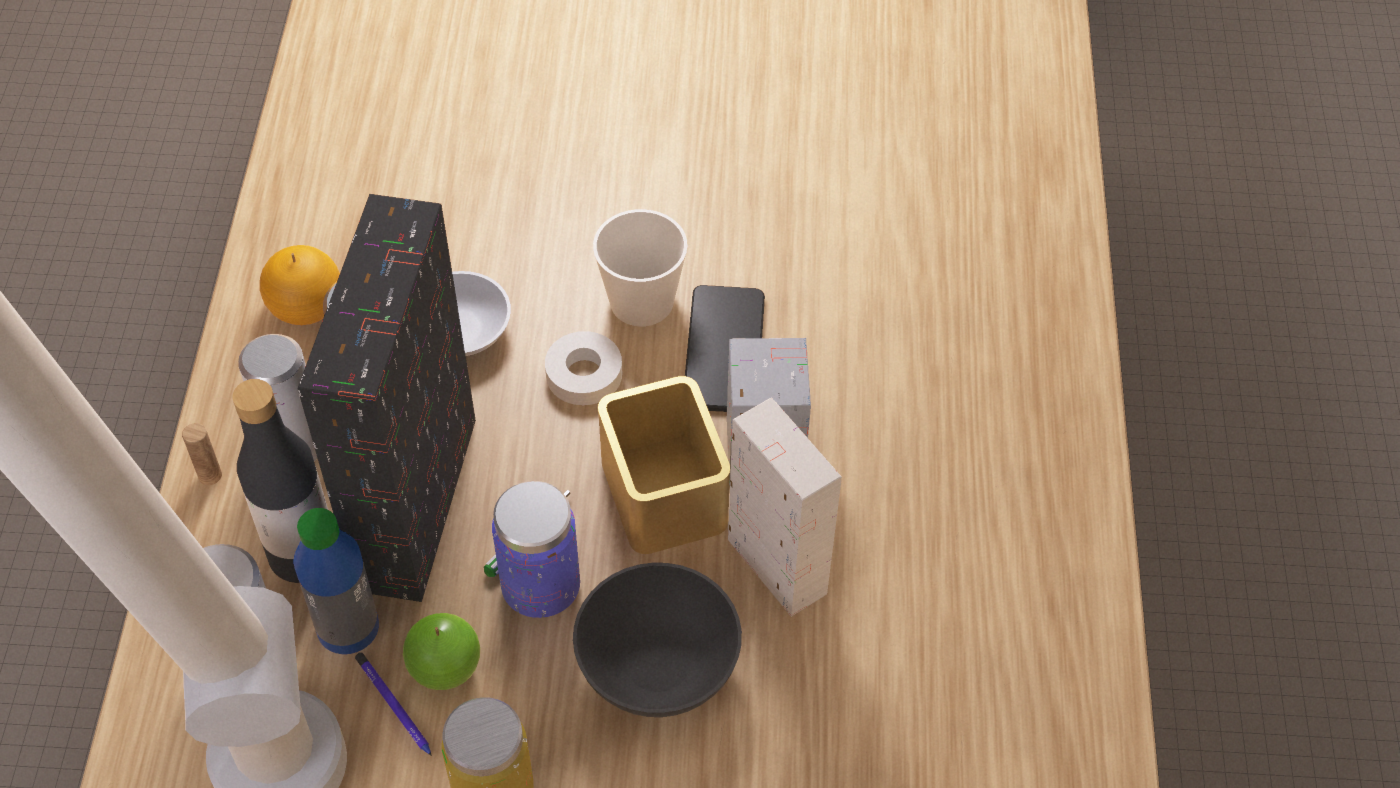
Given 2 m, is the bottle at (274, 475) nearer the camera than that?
yes

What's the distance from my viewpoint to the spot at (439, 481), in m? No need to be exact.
Looks like 1.6 m.

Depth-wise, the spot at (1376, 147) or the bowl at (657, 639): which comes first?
I'd say the bowl at (657, 639).

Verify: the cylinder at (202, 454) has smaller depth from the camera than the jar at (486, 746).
no

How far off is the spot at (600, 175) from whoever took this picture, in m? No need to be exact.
Maybe 1.8 m.

